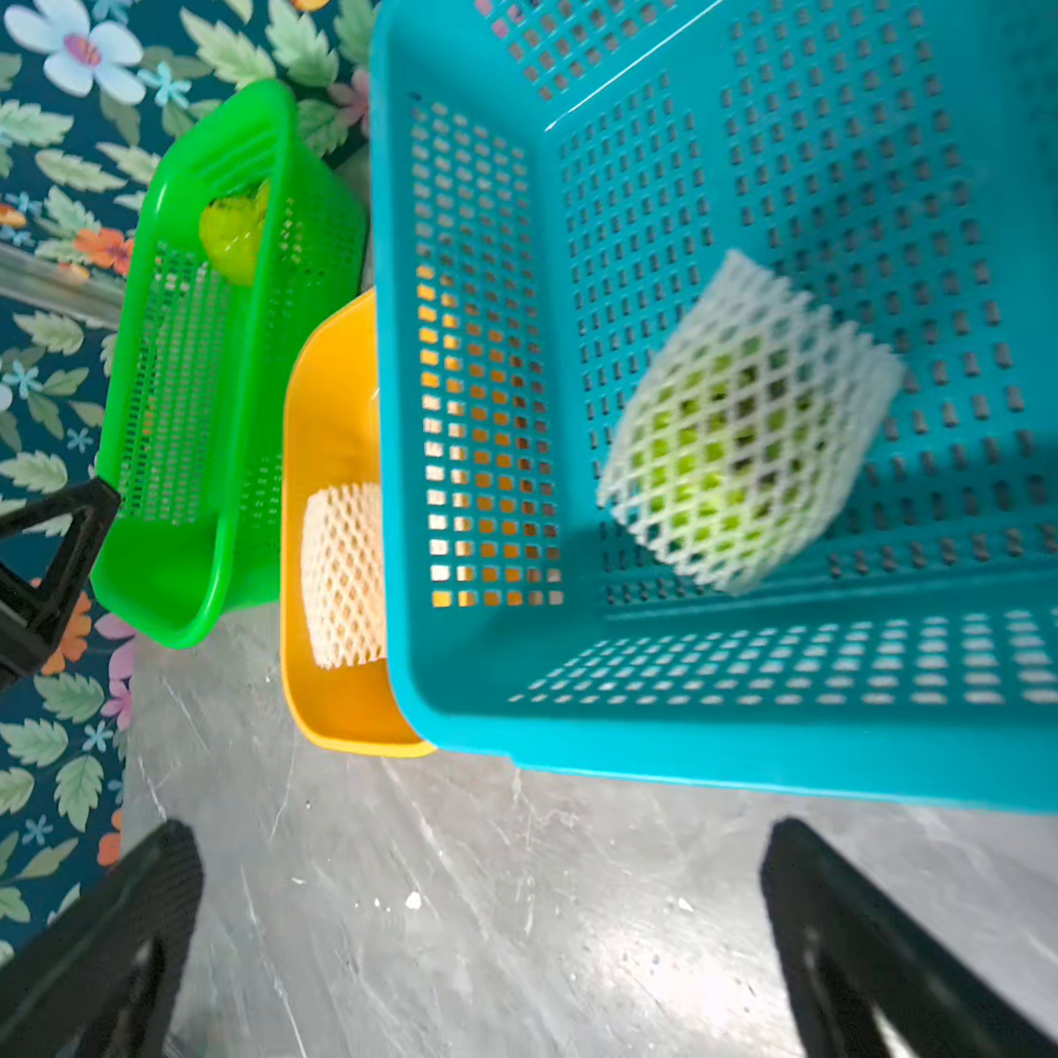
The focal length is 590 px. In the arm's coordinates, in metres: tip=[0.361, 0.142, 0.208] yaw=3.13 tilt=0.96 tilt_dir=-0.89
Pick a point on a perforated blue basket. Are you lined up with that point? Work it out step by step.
Perforated blue basket: pixel (1004, 170)
Where the gripper would land if lowered vertically: (693, 777)
Error right in the picture ≈ 0.089 m
Error up in the picture ≈ 0.189 m
Picture right, in the arm's axes = (cos(yaw), sin(yaw)) = (cos(3.13), sin(3.13)) = (-1.000, 0.012)
Picture up, in the arm's axes = (-sin(yaw), cos(yaw)) = (-0.012, -1.000)
Move = error right × picture right + error up × picture up = 0.089 × (-1.000, 0.012) + 0.189 × (-0.012, -1.000) = (-0.091, -0.188) m
Goal = tip + move = (0.361, 0.142) + (-0.091, -0.188) = (0.270, -0.046) m
Length of the move = √((-0.091)² + (-0.188)²) = 0.209 m
Lined up (within 0.02 m)? 0.209 ≥ 0.02, so no
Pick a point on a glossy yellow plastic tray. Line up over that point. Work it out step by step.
Glossy yellow plastic tray: pixel (346, 711)
Where the gripper would land if lowered vertically: (693, 777)
Error right in the picture ≈ -0.239 m
Error up in the picture ≈ -0.001 m
Picture right, in the arm's axes = (cos(yaw), sin(yaw)) = (cos(3.13), sin(3.13)) = (-1.000, 0.012)
Picture up, in the arm's axes = (-sin(yaw), cos(yaw)) = (-0.012, -1.000)
Move = error right × picture right + error up × picture up = -0.239 × (-1.000, 0.012) + (-0.001) × (-0.012, -1.000) = (0.239, -0.002) m
Goal = tip + move = (0.361, 0.142) + (0.239, -0.002) = (0.600, 0.140) m
Length of the move = √(0.239² + (-0.002)²) = 0.239 m
Lined up before moving (within 0.02 m)? 0.239 ≥ 0.02, so no
